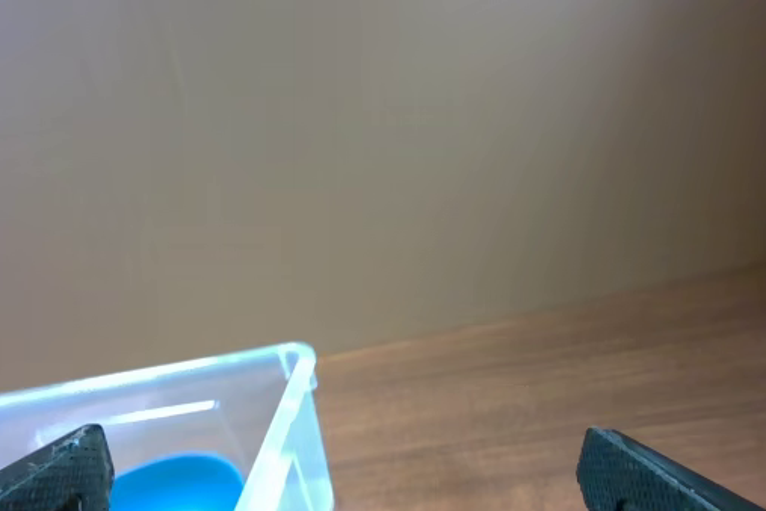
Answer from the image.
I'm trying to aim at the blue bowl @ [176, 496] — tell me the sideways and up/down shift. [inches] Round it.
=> Shift it 6 in to the left and 10 in down.
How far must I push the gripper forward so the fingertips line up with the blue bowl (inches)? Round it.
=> The blue bowl: 8 in.
